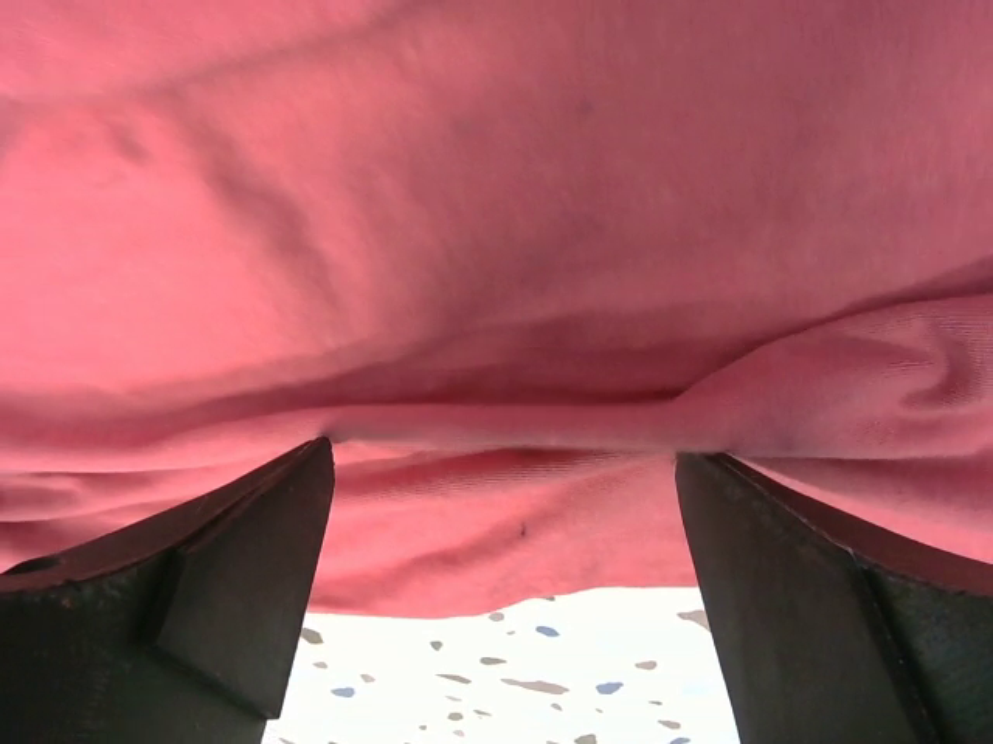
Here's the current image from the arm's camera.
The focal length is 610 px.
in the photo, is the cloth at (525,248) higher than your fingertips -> yes
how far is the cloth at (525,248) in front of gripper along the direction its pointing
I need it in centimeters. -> ~2.5 cm
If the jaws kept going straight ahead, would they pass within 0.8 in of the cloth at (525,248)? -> no
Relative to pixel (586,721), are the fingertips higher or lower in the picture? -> higher
